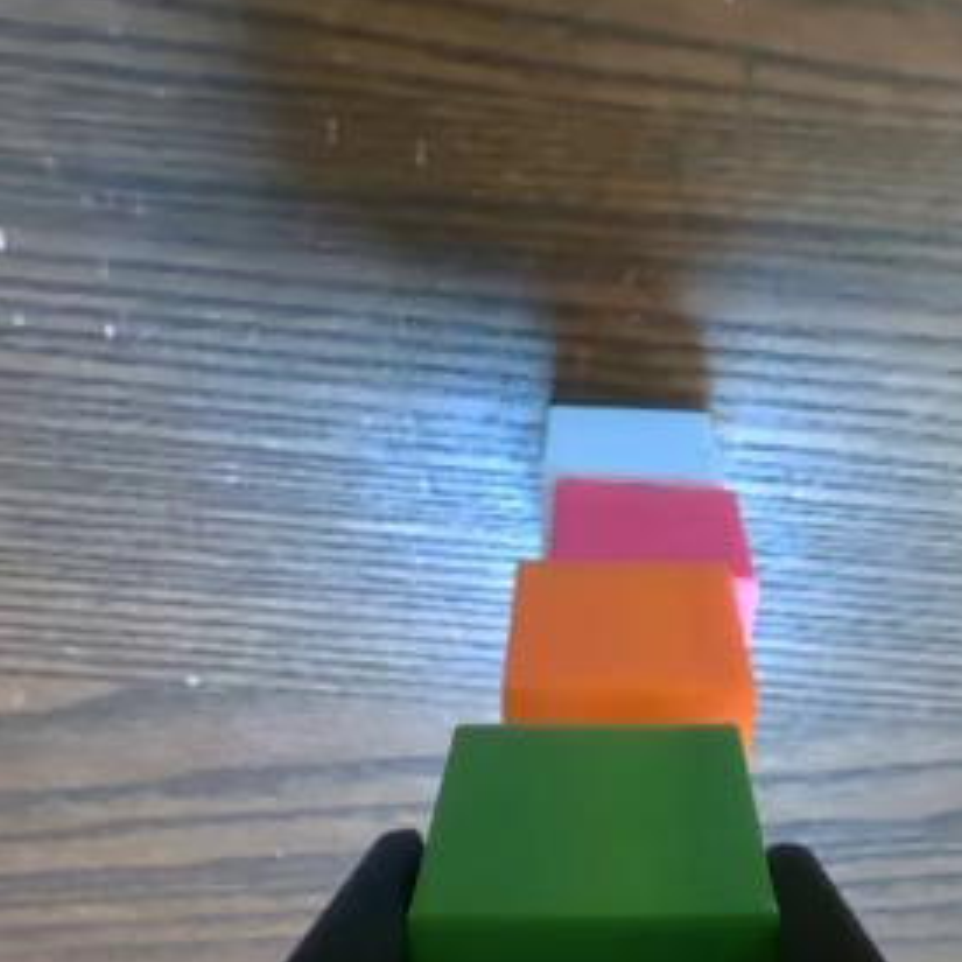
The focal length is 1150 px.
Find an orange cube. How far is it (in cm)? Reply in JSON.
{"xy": [631, 659], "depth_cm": 11.4}
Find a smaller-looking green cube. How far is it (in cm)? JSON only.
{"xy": [592, 907], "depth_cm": 7.9}
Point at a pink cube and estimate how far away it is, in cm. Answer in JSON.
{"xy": [617, 519], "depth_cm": 14.4}
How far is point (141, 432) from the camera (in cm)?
18.4
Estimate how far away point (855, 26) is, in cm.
16.0
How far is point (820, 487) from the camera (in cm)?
19.0
